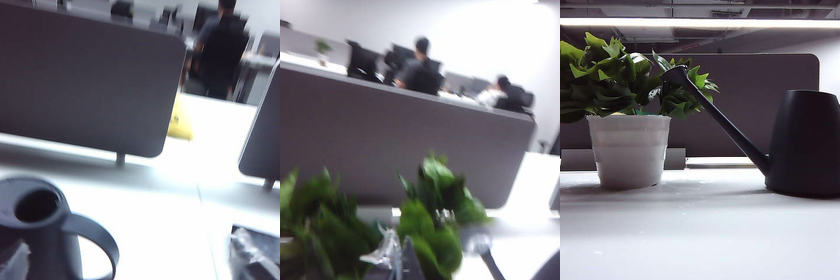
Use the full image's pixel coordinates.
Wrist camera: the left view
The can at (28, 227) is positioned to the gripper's left.
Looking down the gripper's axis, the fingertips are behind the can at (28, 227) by 11.3 cm.
